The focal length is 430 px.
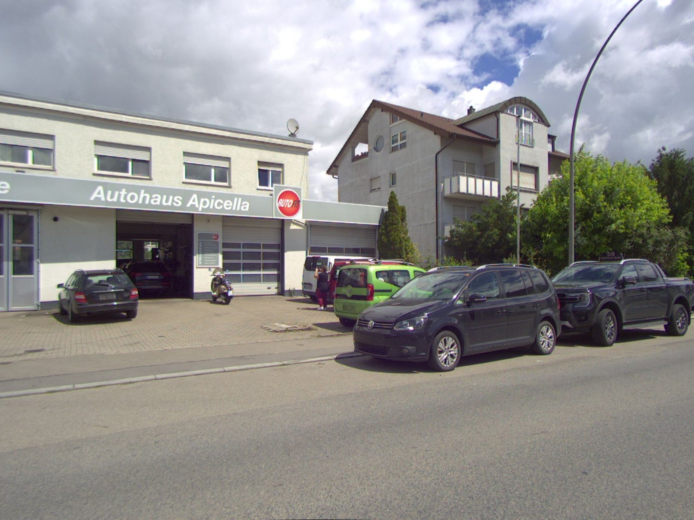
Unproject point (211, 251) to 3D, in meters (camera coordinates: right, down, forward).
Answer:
(-5.91, -0.35, 18.22)

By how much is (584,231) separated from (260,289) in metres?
14.6

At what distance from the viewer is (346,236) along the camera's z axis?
2241cm

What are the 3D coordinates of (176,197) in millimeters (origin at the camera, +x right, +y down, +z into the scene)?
(-6789, -2392, 16644)

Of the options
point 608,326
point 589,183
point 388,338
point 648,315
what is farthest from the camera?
point 589,183

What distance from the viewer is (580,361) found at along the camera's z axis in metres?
7.19

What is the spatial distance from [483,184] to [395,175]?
5.96 meters

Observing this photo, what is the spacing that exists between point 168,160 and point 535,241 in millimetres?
17413

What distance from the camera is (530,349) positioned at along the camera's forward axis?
8208 millimetres

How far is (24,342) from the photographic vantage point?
8.42m

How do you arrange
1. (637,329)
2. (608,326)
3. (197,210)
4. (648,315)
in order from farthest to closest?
(197,210), (637,329), (648,315), (608,326)

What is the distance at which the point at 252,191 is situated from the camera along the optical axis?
18752 millimetres

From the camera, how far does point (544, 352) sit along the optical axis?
791 centimetres

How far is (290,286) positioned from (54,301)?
9.56 m

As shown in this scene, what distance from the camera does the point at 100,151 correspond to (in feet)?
52.9

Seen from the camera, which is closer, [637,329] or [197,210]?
[637,329]

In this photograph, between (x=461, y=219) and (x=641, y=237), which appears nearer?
(x=641, y=237)

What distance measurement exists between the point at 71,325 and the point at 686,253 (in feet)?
83.0

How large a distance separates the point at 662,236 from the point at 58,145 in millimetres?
24729

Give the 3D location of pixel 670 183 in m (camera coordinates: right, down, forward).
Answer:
(16.59, -3.80, 22.96)

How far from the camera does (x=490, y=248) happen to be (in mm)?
23774

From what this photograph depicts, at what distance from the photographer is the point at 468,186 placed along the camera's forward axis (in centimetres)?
2611

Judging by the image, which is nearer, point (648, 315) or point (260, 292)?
point (648, 315)
